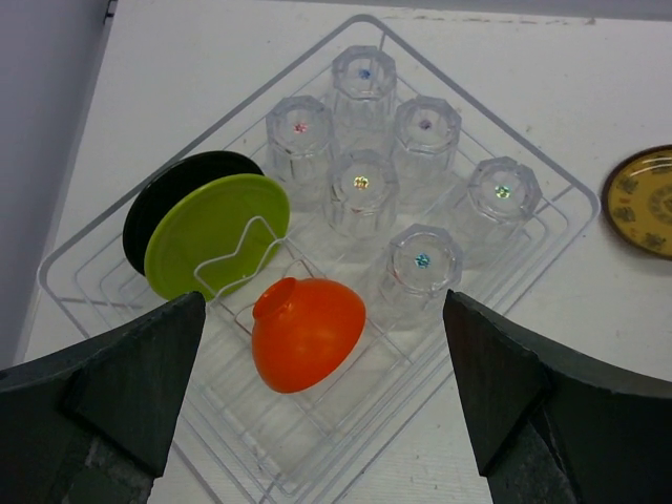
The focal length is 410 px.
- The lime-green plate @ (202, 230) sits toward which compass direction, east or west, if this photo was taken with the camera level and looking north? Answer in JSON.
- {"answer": "west"}
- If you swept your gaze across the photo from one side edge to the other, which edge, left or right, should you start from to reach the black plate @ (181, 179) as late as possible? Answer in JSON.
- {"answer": "right"}
